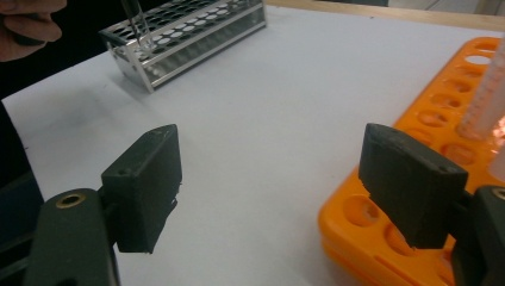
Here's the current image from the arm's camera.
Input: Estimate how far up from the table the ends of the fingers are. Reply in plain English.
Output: The drop is 0.094 m.
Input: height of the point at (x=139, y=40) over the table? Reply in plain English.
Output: It's 0.070 m up.
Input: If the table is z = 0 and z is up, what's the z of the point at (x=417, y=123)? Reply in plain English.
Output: Its height is 0.050 m.
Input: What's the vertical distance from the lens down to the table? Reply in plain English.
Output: It's 0.178 m up.
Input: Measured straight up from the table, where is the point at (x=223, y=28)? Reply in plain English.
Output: Its height is 0.030 m.
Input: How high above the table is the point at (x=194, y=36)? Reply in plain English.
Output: It's 0.042 m up.
